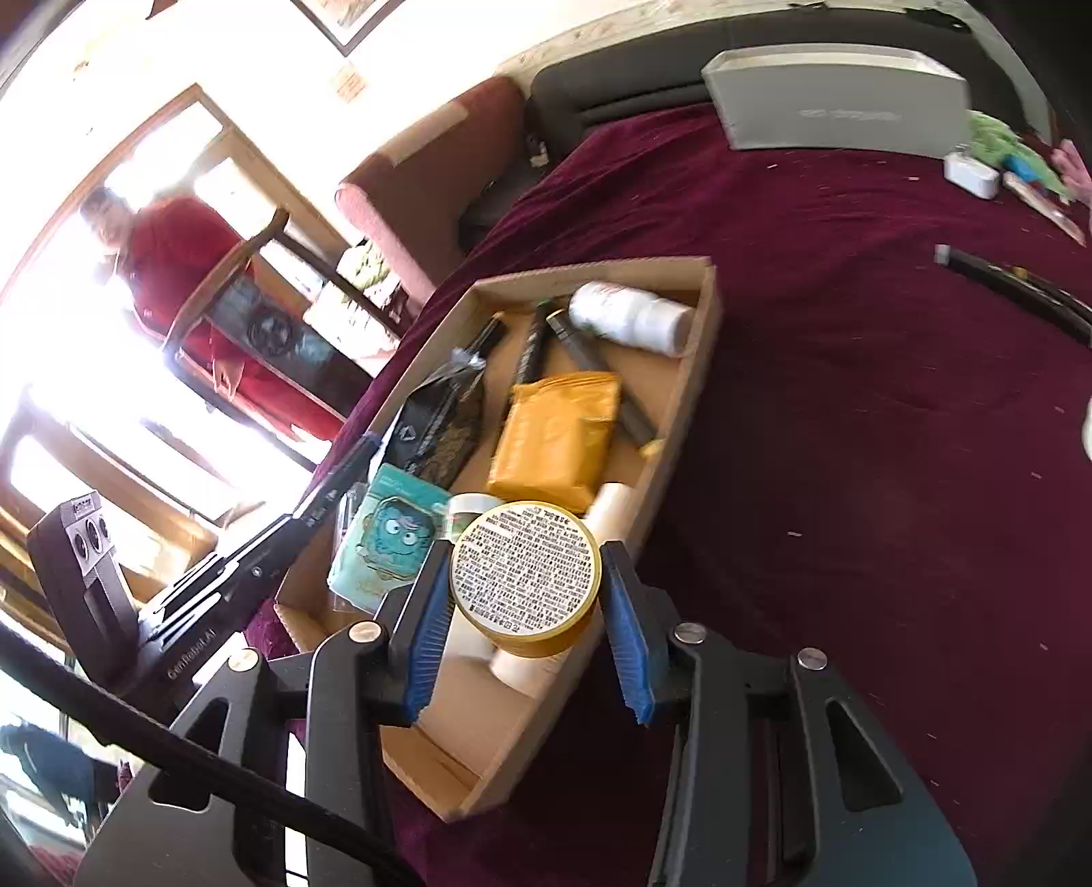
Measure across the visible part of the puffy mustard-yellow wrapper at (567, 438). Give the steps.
Real size ≈ 5.5 cm
Endpoints: (504, 425), (610, 448)
Size in pixels = sqrt((610 - 504)^2 + (448 - 425)^2) = 108 px
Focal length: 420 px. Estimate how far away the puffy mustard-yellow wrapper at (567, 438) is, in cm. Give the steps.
Depth = focal length * real size / size in pixels = 420 * 5.5 / 108 = 21.4 cm
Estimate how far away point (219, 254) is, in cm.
68.4
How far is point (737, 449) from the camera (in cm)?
18.2
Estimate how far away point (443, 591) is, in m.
0.098
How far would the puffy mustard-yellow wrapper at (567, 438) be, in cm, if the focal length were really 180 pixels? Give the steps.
Depth = focal length * real size / size in pixels = 180 * 5.5 / 108 = 9.2 cm
